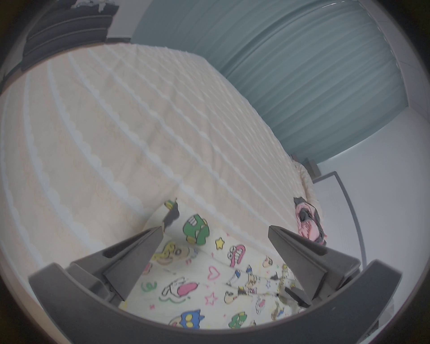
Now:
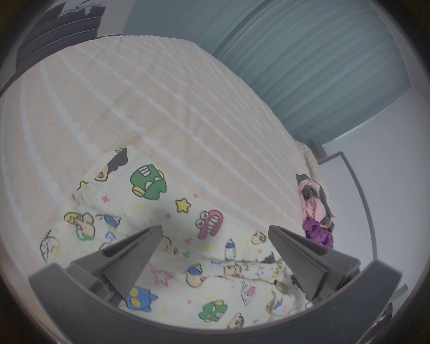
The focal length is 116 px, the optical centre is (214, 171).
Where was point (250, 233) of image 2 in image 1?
[262, 259]
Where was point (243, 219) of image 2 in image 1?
[256, 248]
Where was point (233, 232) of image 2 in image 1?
[250, 259]
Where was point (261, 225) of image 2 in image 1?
[268, 251]
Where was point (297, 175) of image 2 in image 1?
[294, 198]
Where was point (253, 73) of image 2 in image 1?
[258, 94]
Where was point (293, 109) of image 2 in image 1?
[292, 130]
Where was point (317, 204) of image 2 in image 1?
[311, 225]
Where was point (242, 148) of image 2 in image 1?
[254, 183]
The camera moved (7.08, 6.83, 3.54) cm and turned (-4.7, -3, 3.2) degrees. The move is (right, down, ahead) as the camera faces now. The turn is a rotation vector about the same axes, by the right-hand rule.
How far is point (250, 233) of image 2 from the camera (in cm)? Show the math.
In image 1: (262, 259)
Lens distortion: too large to triangulate
Depth by eye ~ 21.3 cm
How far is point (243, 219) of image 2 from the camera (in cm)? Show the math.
In image 1: (256, 248)
Lens distortion: too large to triangulate
Depth by eye ~ 22.7 cm
